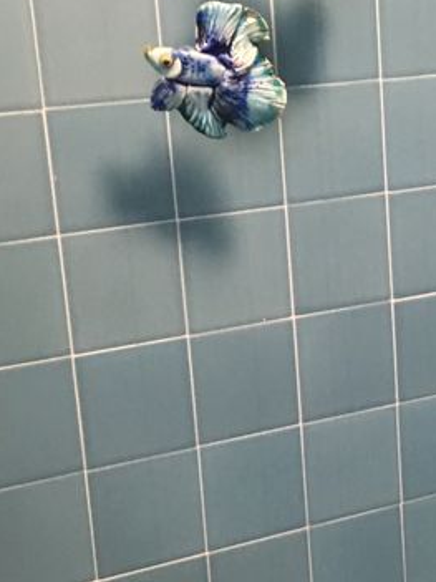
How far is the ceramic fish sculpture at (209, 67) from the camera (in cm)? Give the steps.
Edges: (150, 94), (287, 94)
Physical span ≈ 14.2 cm
Span in the image = 287 - 150 = 137 px
Focal length ≈ 1230 px
Depth = focal length · physical span / span in the image = 1230 · 14.2 / 137 = 127.5 cm
